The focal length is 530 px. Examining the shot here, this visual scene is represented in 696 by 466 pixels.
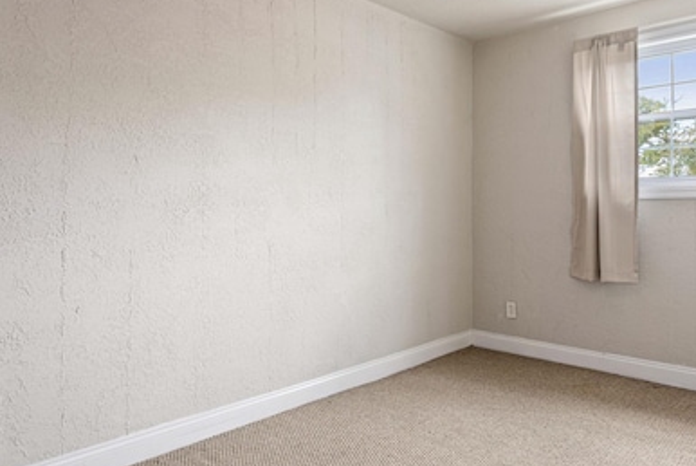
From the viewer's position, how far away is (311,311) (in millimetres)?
3061

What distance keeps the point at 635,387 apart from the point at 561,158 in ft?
5.04

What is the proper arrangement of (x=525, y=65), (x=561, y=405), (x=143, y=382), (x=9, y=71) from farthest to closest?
(x=525, y=65) > (x=561, y=405) > (x=143, y=382) > (x=9, y=71)

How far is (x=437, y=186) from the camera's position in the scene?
395 centimetres

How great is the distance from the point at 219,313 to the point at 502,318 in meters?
2.38

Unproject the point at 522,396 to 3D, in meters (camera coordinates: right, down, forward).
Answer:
(0.99, 0.93, 3.15)

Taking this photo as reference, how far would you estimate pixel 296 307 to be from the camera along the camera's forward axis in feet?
9.78

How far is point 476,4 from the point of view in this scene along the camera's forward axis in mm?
3386

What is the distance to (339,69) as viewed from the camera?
317cm

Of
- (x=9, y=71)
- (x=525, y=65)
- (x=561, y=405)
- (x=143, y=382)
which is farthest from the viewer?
(x=525, y=65)

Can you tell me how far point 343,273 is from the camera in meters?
3.25

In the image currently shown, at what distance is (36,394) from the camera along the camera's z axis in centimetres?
202

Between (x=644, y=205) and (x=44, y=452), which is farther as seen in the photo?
(x=644, y=205)

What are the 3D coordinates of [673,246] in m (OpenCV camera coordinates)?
(1.99, 0.07, 3.33)

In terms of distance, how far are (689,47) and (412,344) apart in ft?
8.44

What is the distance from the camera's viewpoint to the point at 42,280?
2.02 m

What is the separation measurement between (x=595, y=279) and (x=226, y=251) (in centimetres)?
243

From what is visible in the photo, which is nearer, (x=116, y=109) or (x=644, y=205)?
(x=116, y=109)

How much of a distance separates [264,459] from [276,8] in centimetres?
223

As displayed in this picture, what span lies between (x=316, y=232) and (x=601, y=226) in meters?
1.88

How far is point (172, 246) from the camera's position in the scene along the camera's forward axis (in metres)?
2.41

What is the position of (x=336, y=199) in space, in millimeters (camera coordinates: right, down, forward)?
(-75, -208, 3196)
